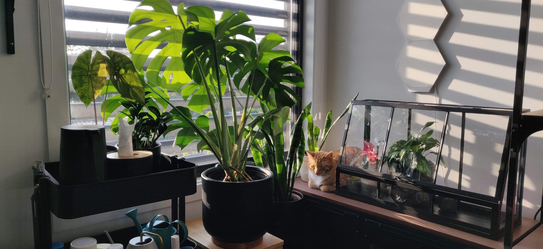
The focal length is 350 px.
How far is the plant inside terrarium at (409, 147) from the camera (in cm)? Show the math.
Endpoints: (385, 154), (437, 154)
Real size ≈ 22.9 cm
Apparent size = 437 - 385 = 52 px
Distance = focal length · real size / apparent size = 350 · 22.9 / 52 = 154.1 cm
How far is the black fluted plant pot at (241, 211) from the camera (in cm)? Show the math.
Endpoints: (246, 165), (246, 248)
Real size ≈ 33.1 cm
Apparent size = 248 - 165 = 83 px
Distance = focal length · real size / apparent size = 350 · 33.1 / 83 = 139.6 cm
